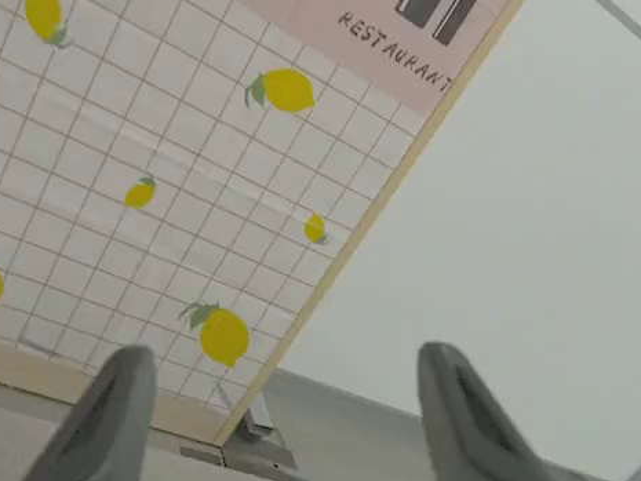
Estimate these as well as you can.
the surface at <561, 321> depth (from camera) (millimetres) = 1437
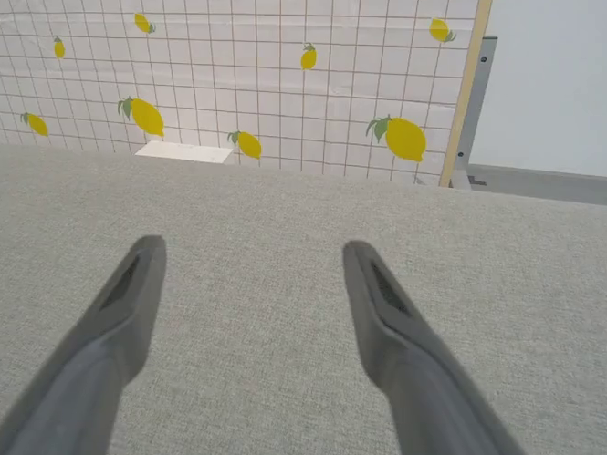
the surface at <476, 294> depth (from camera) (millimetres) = 324
